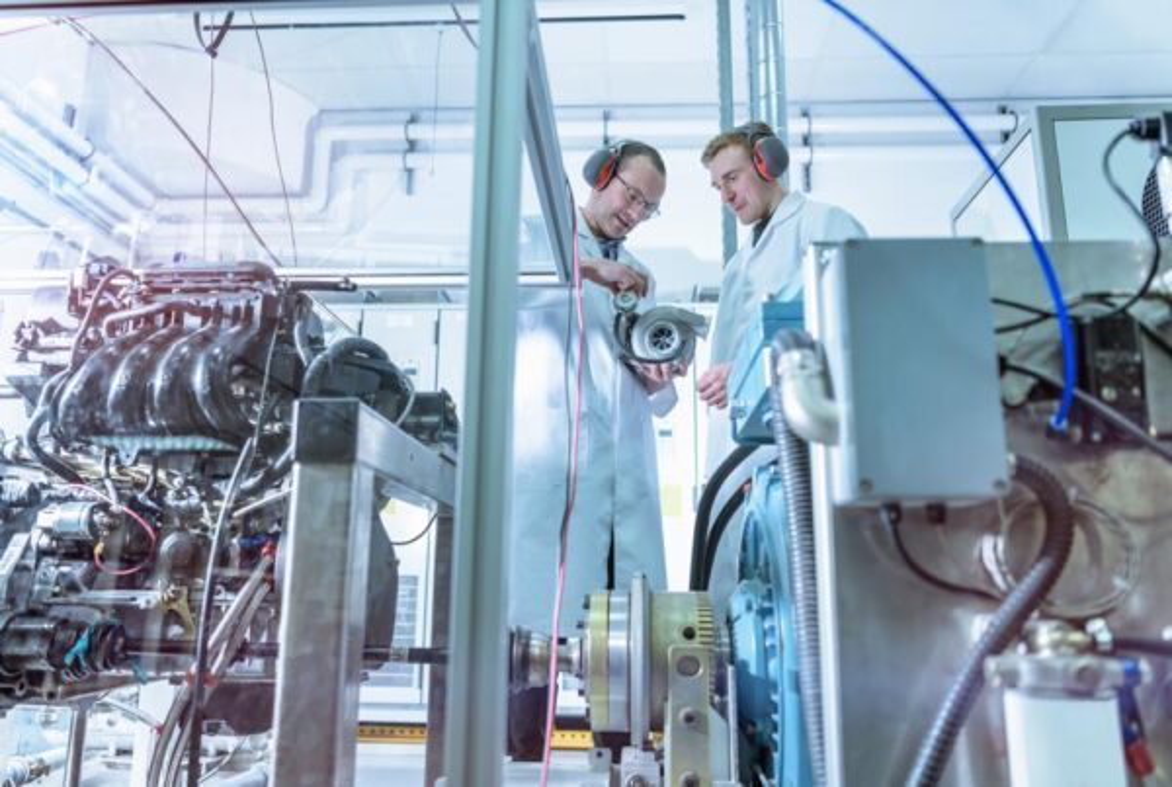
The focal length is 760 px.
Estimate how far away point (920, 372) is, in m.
0.549
